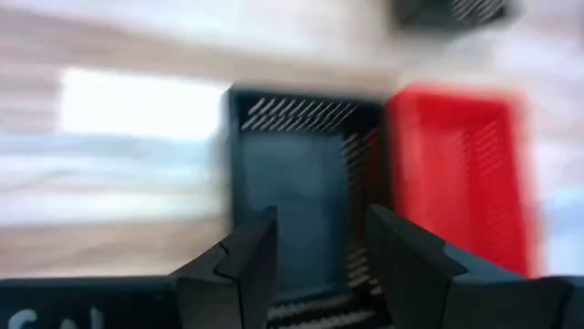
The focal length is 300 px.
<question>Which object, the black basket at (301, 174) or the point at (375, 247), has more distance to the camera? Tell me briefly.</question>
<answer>It would be the black basket at (301, 174).</answer>
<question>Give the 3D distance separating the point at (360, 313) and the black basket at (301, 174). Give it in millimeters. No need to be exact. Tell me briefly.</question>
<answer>Roughly 111 millimeters in a straight line.</answer>
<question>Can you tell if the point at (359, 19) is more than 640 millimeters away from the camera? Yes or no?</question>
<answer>No.</answer>
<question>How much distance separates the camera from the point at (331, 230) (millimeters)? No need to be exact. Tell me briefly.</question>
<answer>241 millimeters from the camera.</answer>
